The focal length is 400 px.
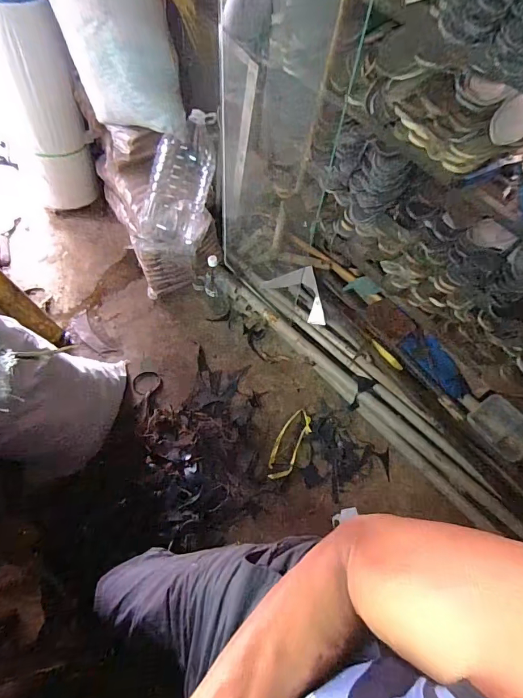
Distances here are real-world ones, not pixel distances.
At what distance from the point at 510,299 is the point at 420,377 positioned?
0.39m

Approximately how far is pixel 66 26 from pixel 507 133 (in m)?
1.25

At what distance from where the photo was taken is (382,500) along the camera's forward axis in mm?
1256

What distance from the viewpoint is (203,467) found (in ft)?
4.14

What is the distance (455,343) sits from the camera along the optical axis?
123.0cm

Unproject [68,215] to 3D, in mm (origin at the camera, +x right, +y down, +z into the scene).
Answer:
(-880, -609, 1815)

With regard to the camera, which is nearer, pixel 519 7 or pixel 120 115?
pixel 519 7

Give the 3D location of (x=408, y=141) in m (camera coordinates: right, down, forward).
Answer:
(0.346, -0.489, 0.939)

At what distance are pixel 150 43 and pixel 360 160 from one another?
764 millimetres

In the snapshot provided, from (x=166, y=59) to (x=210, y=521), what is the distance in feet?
4.77

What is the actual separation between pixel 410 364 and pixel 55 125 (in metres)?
1.60

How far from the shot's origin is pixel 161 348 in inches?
58.39

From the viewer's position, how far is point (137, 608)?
0.61m

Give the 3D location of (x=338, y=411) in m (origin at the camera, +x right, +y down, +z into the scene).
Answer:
(0.264, 0.214, 1.358)

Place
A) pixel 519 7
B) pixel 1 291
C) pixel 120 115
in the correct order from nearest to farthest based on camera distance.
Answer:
1. pixel 519 7
2. pixel 1 291
3. pixel 120 115

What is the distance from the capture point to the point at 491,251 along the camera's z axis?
3.145 ft

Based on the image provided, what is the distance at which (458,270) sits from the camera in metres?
1.02

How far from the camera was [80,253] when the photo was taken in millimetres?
1671

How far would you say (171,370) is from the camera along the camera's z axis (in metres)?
1.44

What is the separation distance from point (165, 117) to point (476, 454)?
4.680 ft

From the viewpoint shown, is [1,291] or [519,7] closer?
[519,7]

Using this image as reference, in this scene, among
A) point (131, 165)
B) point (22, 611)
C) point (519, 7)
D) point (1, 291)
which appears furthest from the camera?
point (131, 165)

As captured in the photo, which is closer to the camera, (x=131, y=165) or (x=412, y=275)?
(x=412, y=275)
